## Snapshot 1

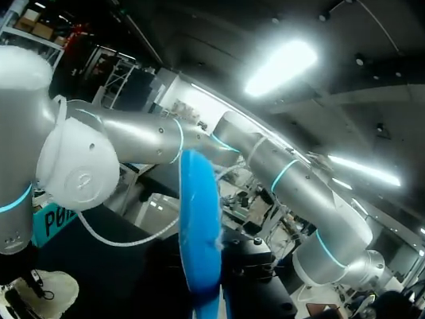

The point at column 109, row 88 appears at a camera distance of 2.87 meters.
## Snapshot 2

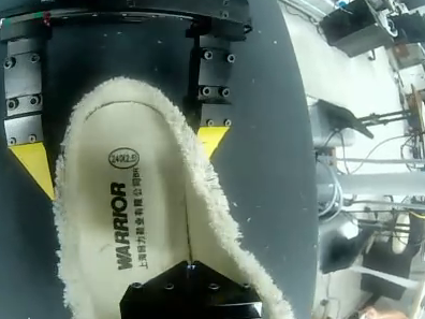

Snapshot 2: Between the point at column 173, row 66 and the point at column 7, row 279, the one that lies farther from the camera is the point at column 173, row 66.
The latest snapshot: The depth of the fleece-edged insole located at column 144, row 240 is 0.11 meters.
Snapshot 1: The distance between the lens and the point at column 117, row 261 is 0.50 meters.
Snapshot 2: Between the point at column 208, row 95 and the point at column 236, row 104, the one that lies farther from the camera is the point at column 236, row 104.
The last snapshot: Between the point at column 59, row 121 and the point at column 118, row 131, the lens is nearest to the point at column 118, row 131.
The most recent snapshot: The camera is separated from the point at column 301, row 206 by 0.24 meters.
